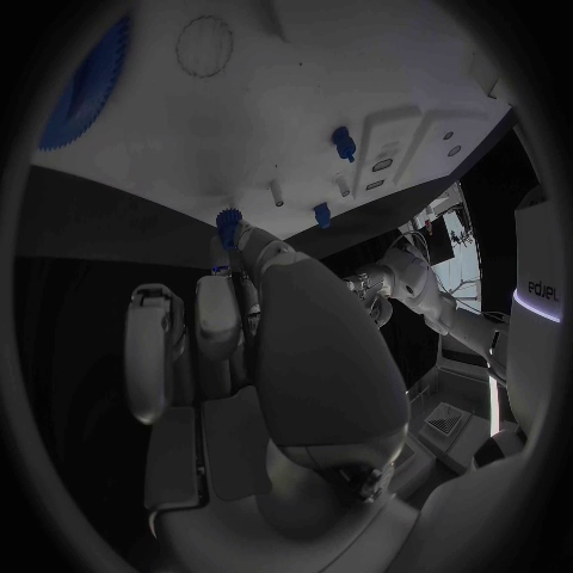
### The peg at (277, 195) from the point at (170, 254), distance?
approximately 151 millimeters

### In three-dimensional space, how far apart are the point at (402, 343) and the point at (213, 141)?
approximately 1461 millimeters

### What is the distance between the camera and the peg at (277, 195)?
approximately 130 millimeters

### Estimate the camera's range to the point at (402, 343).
approximately 1040 millimeters

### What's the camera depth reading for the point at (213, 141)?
approximately 75 millimeters

